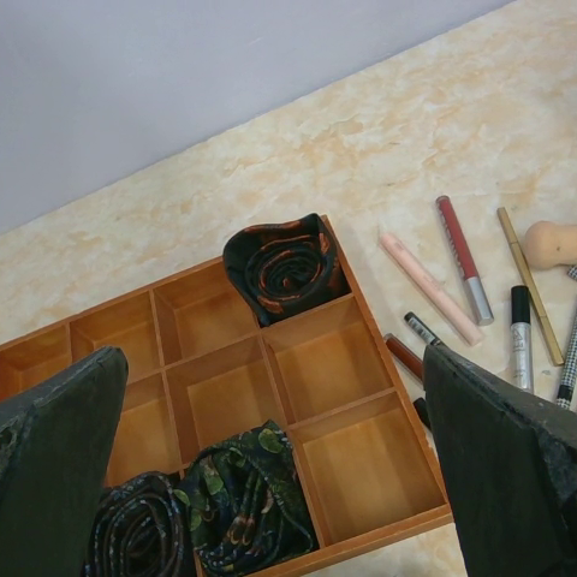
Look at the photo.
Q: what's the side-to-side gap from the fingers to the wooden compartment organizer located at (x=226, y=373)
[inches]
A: 1.6 inches left.
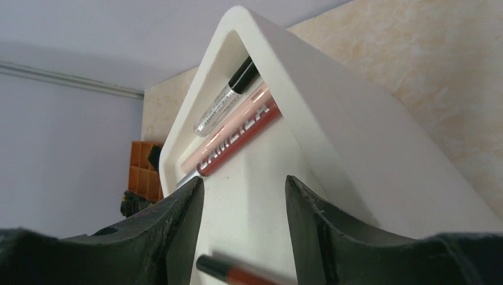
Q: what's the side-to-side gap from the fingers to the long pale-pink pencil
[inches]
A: 0.4 inches right.
